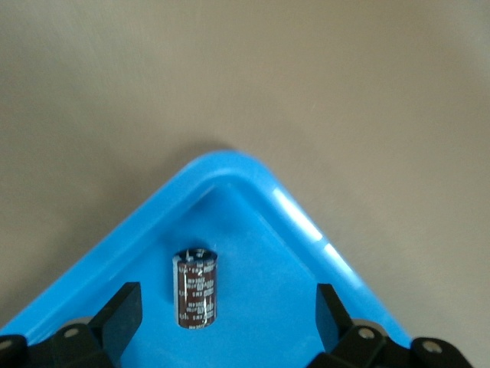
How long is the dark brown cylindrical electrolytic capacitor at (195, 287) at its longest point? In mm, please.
About 53 millimetres.

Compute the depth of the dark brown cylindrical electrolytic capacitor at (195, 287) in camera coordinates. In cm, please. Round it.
About 19 centimetres.

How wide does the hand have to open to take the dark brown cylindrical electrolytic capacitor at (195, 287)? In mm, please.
About 29 millimetres.

